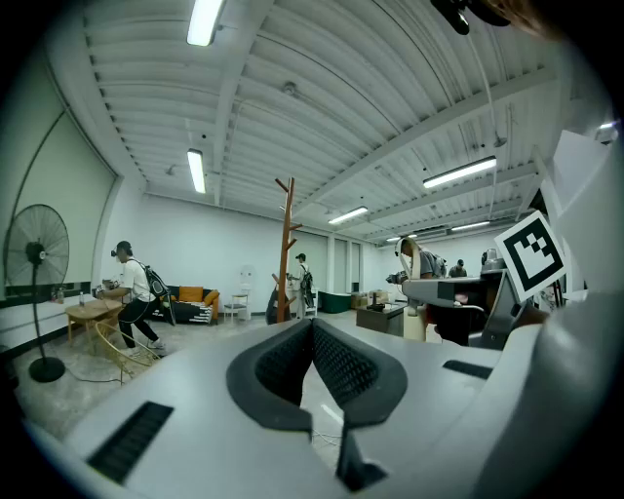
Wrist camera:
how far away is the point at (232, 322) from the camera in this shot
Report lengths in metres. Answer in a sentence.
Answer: Its depth is about 3.39 metres.
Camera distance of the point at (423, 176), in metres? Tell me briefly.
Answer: Roughly 2.77 metres from the viewpoint.
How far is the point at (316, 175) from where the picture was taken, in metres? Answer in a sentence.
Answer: It's roughly 3.12 metres from the lens.
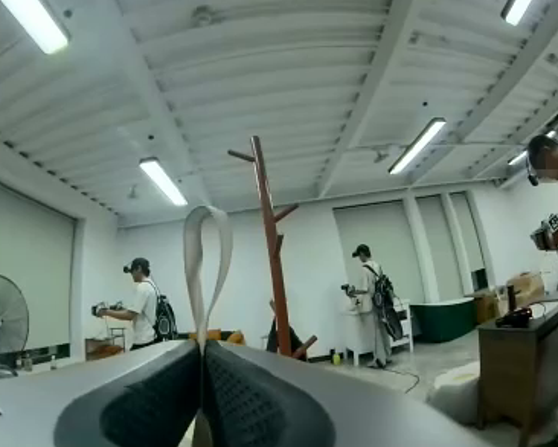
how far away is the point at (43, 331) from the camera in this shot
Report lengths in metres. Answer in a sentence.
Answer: Its depth is about 2.34 metres.
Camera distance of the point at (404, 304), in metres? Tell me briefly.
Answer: Roughly 4.49 metres from the viewpoint.
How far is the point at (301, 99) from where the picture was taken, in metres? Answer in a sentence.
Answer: It's roughly 2.74 metres from the lens.
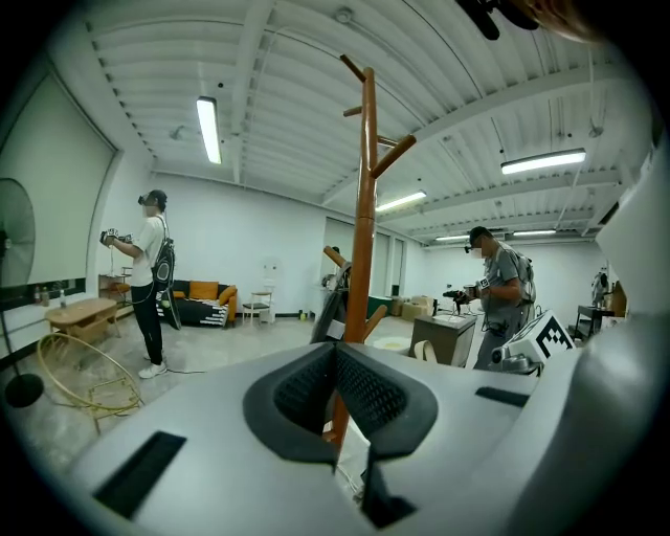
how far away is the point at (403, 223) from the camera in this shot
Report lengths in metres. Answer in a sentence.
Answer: Its depth is about 5.81 metres.
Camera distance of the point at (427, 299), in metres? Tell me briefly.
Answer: Roughly 5.05 metres from the viewpoint.
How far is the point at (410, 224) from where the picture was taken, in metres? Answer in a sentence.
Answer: It's roughly 5.81 metres from the lens.
